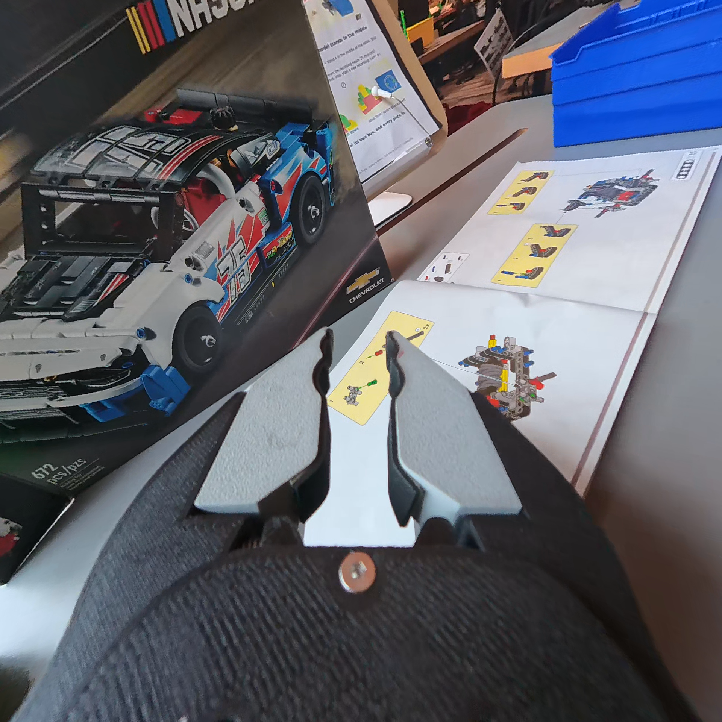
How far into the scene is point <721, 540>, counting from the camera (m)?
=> approx. 0.129 m
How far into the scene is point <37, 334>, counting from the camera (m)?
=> approx. 0.214 m
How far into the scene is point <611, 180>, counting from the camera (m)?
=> approx. 0.318 m
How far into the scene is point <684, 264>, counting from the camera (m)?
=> approx. 0.225 m
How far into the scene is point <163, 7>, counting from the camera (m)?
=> approx. 0.168 m
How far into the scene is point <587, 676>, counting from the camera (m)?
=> approx. 0.040 m
